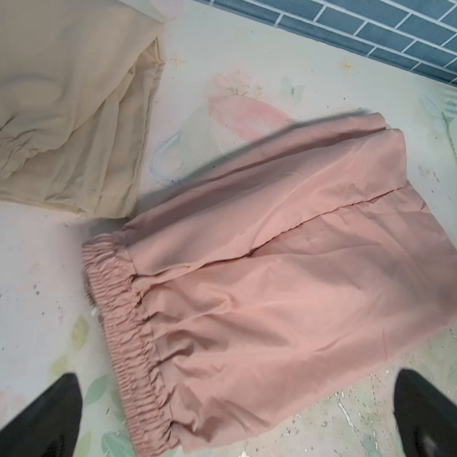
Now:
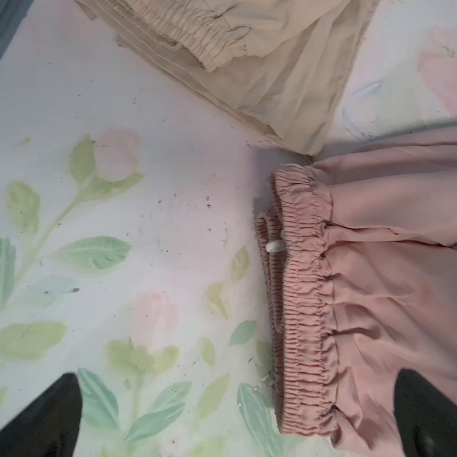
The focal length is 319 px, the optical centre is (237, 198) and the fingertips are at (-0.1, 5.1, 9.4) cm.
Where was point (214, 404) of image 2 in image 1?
out of view
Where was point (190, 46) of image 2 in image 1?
out of view
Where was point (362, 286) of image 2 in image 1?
[175, 316]
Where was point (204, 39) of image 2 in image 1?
out of view
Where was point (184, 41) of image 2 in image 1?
out of view
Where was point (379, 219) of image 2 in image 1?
[171, 261]
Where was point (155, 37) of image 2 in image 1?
out of view
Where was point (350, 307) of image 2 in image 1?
[171, 336]
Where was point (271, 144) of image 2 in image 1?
[88, 218]
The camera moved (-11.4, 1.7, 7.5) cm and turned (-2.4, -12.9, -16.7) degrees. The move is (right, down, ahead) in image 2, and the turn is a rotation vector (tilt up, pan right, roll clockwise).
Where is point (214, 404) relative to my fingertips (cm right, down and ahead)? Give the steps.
Match in image 1: out of view, so can't triangulate
Estimated depth ≈ 26.2 cm
Right of the camera ≈ -1.8 cm
Down from the camera ≈ 15.7 cm
Offset = (right, down, depth) - fingertips = (-1.8, 15.7, 26.2) - (-0.1, 5.1, 9.4) = (-1.7, 10.6, 16.8) cm
If I closed now, would that point be between the fingertips? no
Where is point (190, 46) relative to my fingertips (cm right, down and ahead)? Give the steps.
Match in image 1: out of view, so can't triangulate
Estimated depth ≈ 26.7 cm
Right of the camera ≈ -3.9 cm
Down from the camera ≈ -11.9 cm
Offset = (right, down, depth) - fingertips = (-3.9, -11.9, 26.7) - (-0.1, 5.1, 9.4) = (-3.8, -17.0, 17.3) cm
If I closed now, would that point be between the fingertips? no
